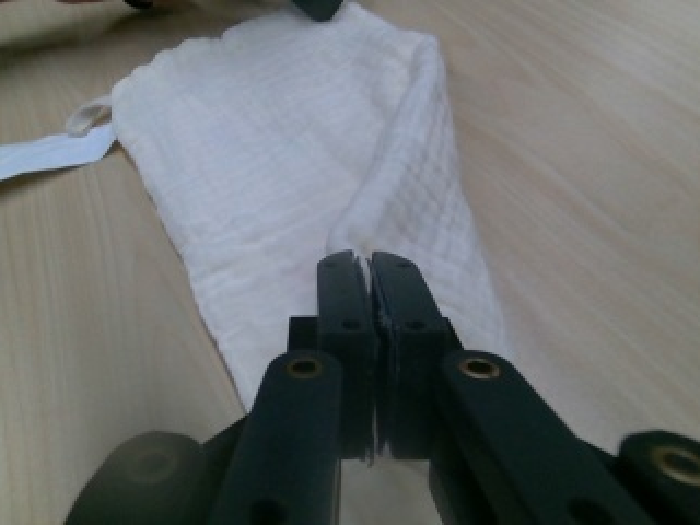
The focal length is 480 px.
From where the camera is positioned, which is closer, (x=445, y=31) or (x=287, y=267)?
(x=287, y=267)

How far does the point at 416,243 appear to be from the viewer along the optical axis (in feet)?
0.533

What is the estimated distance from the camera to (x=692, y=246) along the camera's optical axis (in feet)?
0.534

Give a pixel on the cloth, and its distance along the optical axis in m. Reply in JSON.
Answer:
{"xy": [296, 143], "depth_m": 0.215}

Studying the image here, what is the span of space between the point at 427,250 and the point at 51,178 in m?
0.205

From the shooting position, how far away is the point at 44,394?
168 millimetres

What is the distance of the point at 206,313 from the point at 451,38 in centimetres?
18.7

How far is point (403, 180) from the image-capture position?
0.171 metres

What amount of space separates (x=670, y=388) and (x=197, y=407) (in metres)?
0.143

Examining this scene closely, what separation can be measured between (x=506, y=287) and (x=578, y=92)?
4.14 inches

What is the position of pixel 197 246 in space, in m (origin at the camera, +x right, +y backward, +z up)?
(-0.062, -0.190, 0.007)

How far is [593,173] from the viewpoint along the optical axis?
0.609 feet

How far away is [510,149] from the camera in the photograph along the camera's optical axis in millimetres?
199

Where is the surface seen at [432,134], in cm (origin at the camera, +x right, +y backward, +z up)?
(3.2, -19.0, 5.0)

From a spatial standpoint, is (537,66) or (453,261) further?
(537,66)

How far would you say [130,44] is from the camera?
0.310 meters

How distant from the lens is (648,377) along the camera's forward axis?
0.464ft

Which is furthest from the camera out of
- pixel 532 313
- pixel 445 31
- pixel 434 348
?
pixel 445 31
